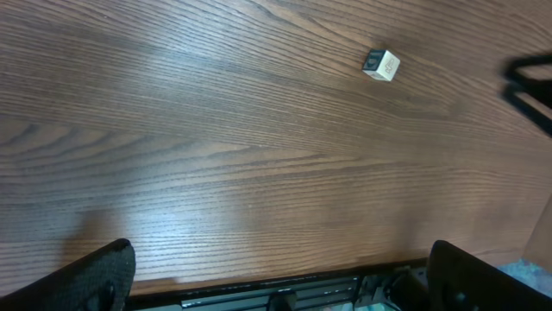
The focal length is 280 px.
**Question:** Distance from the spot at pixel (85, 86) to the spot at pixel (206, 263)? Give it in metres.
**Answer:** ~0.252 metres

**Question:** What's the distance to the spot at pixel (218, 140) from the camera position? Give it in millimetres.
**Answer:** ~328 millimetres

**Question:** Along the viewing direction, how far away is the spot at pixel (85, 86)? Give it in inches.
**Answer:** ~10.2 inches

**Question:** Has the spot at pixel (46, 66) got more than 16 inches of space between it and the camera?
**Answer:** no

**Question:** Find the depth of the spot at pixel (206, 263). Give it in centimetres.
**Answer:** ~37.3 centimetres

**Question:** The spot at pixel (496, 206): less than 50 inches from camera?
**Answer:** yes

